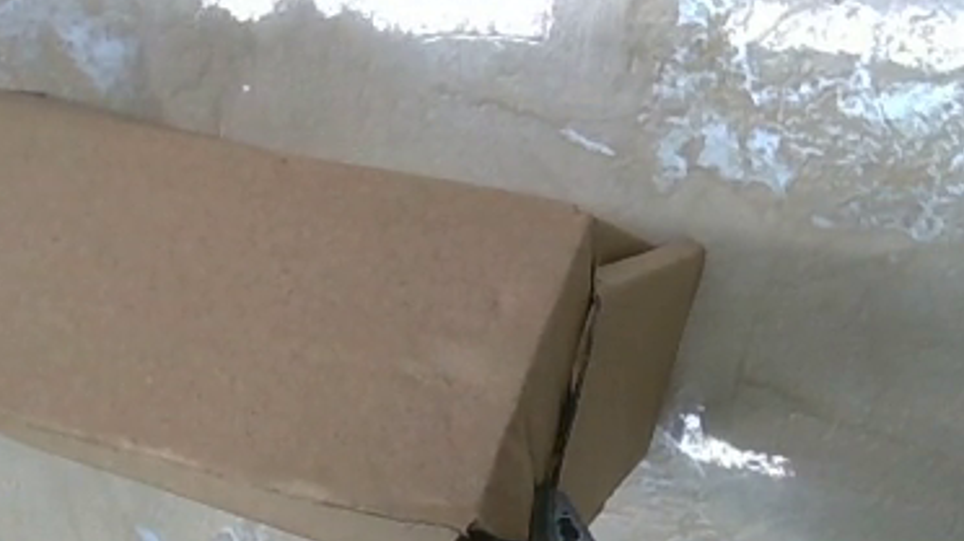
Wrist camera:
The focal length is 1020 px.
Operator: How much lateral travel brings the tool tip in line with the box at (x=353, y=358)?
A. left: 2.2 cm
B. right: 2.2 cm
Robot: A
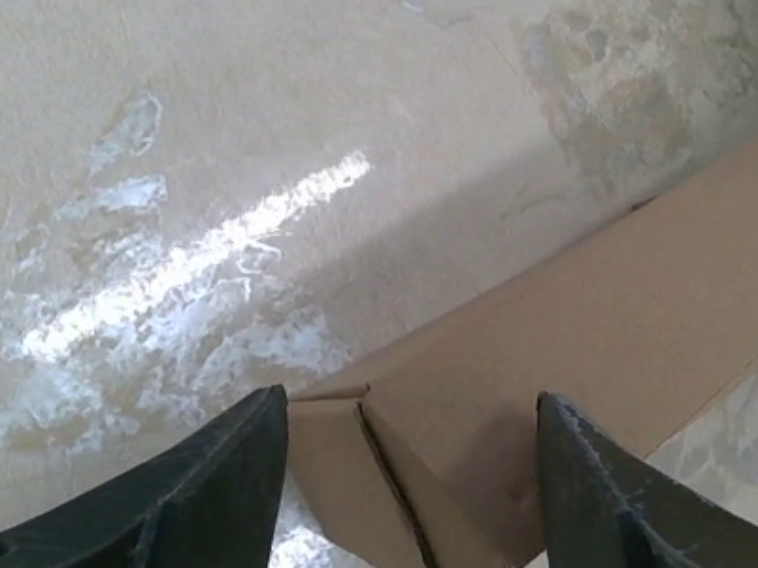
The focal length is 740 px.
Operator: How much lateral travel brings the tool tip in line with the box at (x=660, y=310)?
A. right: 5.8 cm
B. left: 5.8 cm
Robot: A
